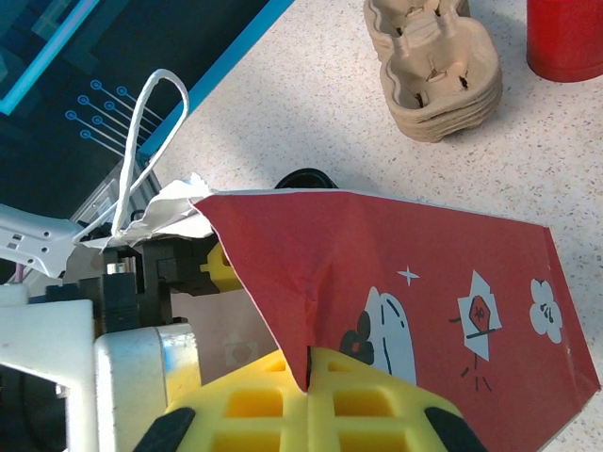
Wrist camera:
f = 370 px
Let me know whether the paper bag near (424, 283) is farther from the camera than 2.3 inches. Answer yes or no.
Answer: Yes
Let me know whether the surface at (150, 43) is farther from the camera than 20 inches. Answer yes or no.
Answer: Yes
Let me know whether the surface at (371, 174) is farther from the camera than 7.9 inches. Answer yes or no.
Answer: Yes
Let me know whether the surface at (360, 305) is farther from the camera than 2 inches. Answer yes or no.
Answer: Yes
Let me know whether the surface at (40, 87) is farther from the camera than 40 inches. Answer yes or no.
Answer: No
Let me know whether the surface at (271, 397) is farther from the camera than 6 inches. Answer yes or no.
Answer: No
